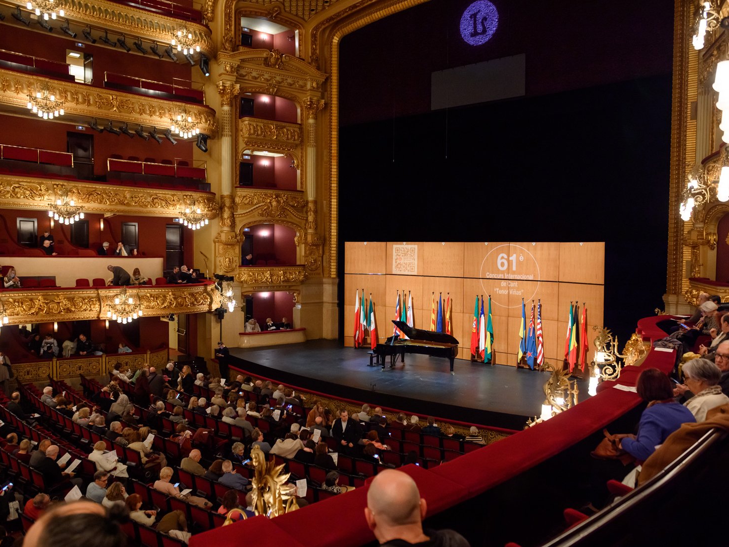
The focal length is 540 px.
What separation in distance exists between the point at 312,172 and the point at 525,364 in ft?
33.7

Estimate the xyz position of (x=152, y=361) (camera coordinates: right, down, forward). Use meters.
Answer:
(-6.90, 2.85, 17.39)

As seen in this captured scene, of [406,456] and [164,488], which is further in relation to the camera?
[406,456]

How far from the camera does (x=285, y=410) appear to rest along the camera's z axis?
1054cm

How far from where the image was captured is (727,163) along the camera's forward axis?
7.38 m

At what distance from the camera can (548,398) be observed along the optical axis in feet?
18.0

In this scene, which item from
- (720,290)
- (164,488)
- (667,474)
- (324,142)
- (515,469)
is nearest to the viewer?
(667,474)

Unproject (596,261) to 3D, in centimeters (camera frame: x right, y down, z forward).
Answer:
(635, -32, 1498)

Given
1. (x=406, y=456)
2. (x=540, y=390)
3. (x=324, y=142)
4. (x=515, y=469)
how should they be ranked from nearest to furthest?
(x=515, y=469), (x=406, y=456), (x=540, y=390), (x=324, y=142)

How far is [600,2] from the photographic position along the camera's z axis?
1428 centimetres

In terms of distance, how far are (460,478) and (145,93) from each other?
17.6 m

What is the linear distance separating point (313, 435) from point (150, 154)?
14.1 m

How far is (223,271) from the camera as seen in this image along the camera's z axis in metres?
18.4

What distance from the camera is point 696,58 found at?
13051mm

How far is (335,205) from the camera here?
20854 millimetres

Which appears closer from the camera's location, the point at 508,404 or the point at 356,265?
the point at 508,404

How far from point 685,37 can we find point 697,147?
2.78 m

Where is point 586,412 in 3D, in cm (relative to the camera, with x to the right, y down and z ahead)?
(137, 86, 337)

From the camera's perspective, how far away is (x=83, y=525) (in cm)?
129

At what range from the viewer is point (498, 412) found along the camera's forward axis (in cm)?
1123

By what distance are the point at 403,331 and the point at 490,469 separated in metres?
13.6

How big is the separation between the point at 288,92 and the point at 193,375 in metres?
11.1

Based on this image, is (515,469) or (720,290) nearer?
(515,469)
